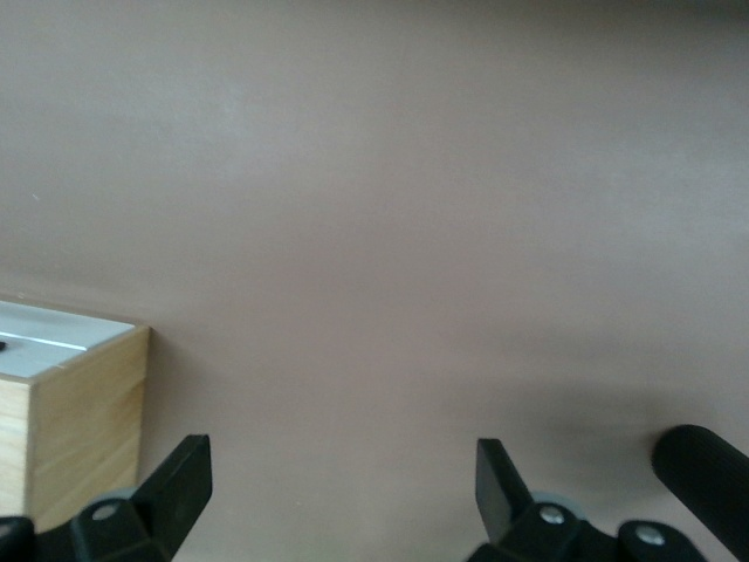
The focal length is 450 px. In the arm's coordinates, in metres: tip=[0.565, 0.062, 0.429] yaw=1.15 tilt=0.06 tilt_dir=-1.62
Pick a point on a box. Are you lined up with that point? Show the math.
Box: at (71, 368)
Spot straight below the gripper: (384, 283)
Error right in the image ≈ -0.322 m
Error up in the image ≈ -0.067 m
Image right, in the arm's axes = (cos(yaw), sin(yaw)) = (cos(1.15), sin(1.15)) = (0.408, 0.913)
Image up, in the arm's axes = (-sin(yaw), cos(yaw)) = (-0.913, 0.408)
Move = error right · image right + error up · image up = -0.322 · (0.408, 0.913) + (-0.067) · (-0.913, 0.408) = (-0.070, -0.321) m
Goal = tip + move = (0.565, 0.062) + (-0.070, -0.321) = (0.495, -0.259) m
Length of the move = √((-0.070)² + (-0.321)²) = 0.329 m
Lined up (within 0.02 m)? 0.329 ≥ 0.02, so no
